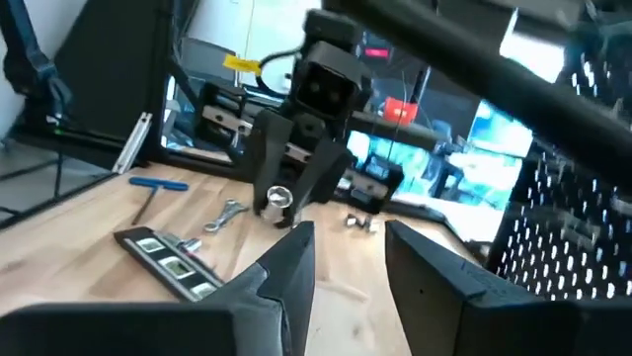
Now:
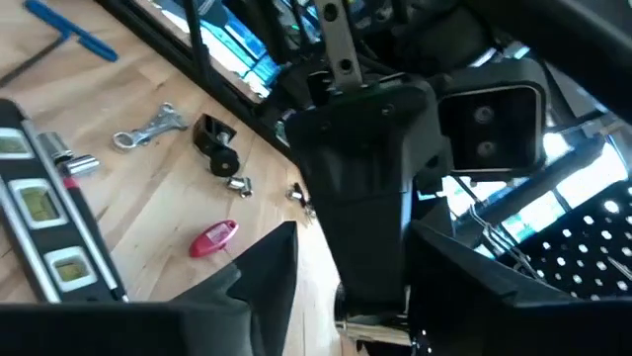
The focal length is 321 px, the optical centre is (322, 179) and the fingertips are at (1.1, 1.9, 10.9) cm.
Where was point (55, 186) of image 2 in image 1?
[182, 257]
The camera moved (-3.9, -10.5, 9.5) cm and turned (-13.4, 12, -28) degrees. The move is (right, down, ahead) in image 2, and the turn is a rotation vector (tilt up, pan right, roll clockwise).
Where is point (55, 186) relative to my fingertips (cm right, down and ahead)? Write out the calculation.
Same point in image 1: (182, 257)
Lens distortion: small
With the camera's turn undone = (182, 257) rotated by (13.4, -12, 28) degrees = (91, 87)
Shift in y = 87 − 186 = -99 px
Pixels from centre = 87 − 179 = -92 px
Depth = (focal length × move down − pixels from centre × move ahead) ÷ shift = (321 × (-10.5) − (-92) × 9.5) ÷ (-99) = (-3370.5 − (-874)) ÷ (-99) = -2496.5 ÷ (-99) = 25.2 cm
Right of the camera ≈ -21.2 cm
Down from the camera ≈ 0.5 cm
From the fingertips = (right, down, depth) − fingertips = (-21.2, 0.5, 25.2) − (1.1, 1.9, 10.9) = (-22.3, -1.4, 14.3) cm
Would the fingertips close on that exact spot? no
